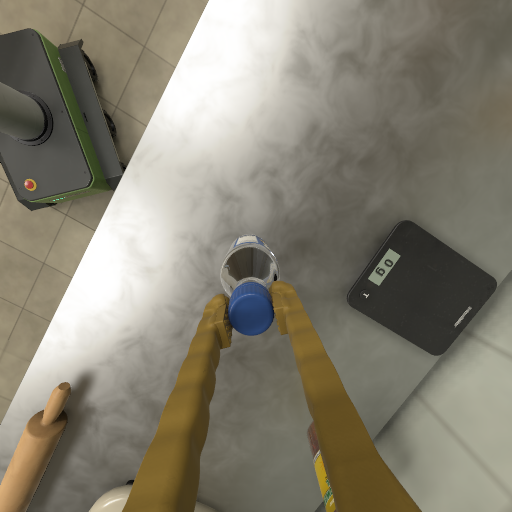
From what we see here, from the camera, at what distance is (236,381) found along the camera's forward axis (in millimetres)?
425

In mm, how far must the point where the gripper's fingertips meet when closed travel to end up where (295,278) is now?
233

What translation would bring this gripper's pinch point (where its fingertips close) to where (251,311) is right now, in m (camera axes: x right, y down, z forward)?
(0.000, 0.000, -0.023)

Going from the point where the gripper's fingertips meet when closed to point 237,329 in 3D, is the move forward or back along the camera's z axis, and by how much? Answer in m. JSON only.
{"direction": "back", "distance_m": 0.021}

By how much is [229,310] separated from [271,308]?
0.089 ft

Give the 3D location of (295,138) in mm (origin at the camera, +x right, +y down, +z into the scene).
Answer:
(61, -182, 349)

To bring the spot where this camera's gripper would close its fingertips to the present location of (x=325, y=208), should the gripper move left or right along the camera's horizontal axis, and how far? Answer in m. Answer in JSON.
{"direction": "right", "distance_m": 0.117}

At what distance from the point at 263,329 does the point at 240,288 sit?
0.104 feet

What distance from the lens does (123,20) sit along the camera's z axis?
3.434 ft

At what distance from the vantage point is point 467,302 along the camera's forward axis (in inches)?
15.45

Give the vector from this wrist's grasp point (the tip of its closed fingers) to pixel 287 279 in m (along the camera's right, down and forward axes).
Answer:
(0.058, 0.004, 0.222)

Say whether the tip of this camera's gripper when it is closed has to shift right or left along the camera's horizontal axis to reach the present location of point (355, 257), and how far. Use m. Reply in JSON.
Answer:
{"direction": "right", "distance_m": 0.174}

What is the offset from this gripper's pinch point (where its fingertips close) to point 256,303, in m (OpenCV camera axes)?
(0.004, -0.006, -0.024)

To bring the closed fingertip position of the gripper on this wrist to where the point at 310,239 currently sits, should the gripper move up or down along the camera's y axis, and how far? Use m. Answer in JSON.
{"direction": "up", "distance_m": 0.064}

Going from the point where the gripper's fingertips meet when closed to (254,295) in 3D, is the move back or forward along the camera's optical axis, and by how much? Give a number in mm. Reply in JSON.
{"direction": "back", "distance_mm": 25}

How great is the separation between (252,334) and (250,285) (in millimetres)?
32

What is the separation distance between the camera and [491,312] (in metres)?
0.405

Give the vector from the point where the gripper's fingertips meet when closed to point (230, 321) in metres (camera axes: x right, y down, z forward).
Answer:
(-0.013, 0.006, -0.022)

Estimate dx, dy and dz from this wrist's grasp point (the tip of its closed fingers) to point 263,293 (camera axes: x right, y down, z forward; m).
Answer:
(0.008, -0.012, -0.021)

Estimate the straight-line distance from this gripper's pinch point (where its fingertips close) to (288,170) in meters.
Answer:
0.260
